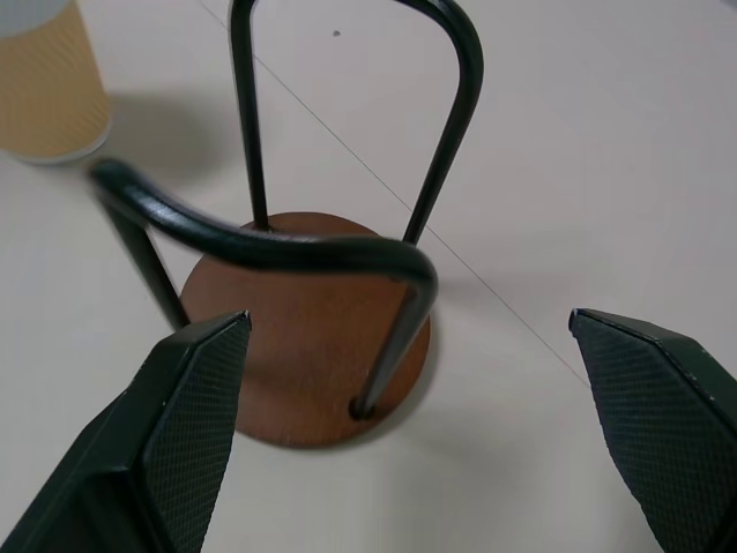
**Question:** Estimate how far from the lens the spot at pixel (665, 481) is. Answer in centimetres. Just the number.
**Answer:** 7.1

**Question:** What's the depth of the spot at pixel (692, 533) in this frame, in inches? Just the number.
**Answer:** 2.6

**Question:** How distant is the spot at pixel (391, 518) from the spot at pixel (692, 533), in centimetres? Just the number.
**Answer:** 12.0

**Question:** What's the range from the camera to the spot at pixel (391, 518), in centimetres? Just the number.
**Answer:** 16.6

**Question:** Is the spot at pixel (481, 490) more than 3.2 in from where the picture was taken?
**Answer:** yes

